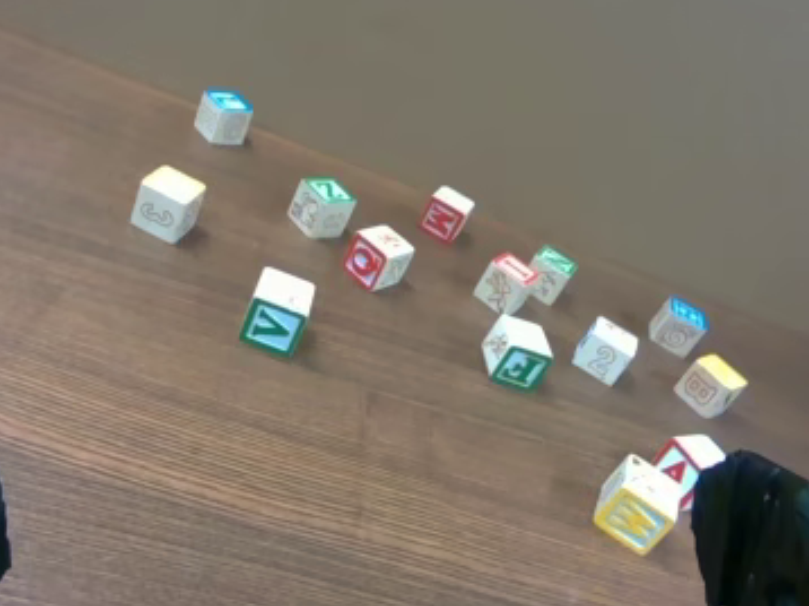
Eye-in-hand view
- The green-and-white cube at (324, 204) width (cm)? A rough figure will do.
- Looks like 4 cm.
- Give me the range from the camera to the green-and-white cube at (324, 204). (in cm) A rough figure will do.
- 49 cm.
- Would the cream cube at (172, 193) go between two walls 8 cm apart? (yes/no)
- Yes.
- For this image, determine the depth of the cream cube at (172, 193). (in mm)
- Around 423 mm.
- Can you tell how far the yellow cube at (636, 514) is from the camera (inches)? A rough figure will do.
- That's 14 in.
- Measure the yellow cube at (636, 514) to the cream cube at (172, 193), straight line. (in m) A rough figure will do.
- Straight line: 0.30 m.
